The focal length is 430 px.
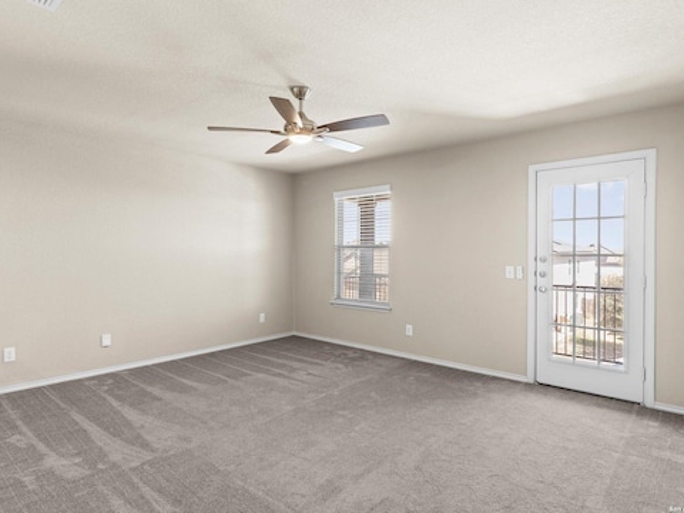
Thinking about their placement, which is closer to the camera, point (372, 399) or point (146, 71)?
point (146, 71)

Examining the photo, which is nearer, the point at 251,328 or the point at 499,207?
the point at 499,207

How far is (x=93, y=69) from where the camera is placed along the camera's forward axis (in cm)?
274

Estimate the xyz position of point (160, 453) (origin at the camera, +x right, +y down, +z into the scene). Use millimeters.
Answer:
(-1155, 1249, 2638)

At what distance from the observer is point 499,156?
14.9 feet

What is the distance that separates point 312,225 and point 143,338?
278 centimetres

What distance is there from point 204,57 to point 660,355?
4154mm

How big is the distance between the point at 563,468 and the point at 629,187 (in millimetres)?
2459

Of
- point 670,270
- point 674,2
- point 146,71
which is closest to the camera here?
point 674,2

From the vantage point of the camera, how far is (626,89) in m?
3.25

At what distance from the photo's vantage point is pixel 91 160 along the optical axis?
4261 millimetres

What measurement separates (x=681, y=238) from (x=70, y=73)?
4.73 m

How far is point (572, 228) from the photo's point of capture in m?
4.09

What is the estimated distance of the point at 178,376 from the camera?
4.26 meters

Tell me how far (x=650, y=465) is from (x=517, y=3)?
2.75 metres

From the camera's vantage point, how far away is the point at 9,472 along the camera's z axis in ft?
7.74

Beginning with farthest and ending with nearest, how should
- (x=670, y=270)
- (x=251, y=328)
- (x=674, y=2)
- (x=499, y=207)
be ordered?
(x=251, y=328) → (x=499, y=207) → (x=670, y=270) → (x=674, y=2)

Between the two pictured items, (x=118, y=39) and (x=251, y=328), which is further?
(x=251, y=328)

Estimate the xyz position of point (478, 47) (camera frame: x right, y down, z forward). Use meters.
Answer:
(0.79, -1.23, 2.57)

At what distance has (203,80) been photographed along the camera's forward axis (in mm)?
2960

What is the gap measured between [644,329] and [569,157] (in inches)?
64.2

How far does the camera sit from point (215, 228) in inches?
214

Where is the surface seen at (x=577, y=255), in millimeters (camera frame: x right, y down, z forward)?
(2150, -7, 4062)
